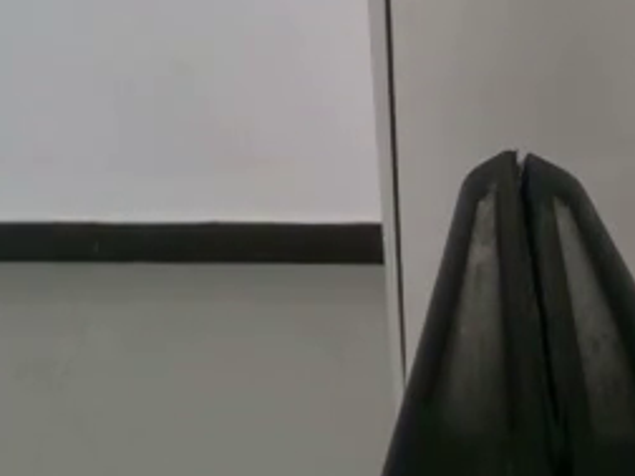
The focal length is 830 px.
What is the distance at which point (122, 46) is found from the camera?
0.828m

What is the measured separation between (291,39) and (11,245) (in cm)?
46.1

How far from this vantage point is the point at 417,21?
444mm

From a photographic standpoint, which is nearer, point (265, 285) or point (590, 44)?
point (590, 44)

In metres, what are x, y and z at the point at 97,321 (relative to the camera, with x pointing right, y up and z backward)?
(-0.247, -0.094, -1.013)

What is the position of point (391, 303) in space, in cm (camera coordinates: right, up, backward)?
(6.0, -5.0, -64.6)

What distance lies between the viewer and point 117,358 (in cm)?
97.9

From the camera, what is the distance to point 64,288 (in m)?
1.047

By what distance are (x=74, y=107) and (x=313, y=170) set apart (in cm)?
24.9

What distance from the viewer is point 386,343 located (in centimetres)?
94.9

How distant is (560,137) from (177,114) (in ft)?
1.584

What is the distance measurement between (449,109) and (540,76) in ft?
0.188

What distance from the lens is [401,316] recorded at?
65.6 centimetres

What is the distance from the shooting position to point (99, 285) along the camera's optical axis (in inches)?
41.11

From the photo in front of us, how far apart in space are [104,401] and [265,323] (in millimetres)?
188

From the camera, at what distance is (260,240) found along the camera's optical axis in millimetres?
1006

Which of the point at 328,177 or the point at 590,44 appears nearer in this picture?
the point at 590,44

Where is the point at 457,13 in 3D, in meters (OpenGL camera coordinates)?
(0.076, 0.121, -0.439)

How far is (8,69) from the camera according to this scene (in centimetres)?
86.3

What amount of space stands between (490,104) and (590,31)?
7.4 cm

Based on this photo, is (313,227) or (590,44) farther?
(313,227)
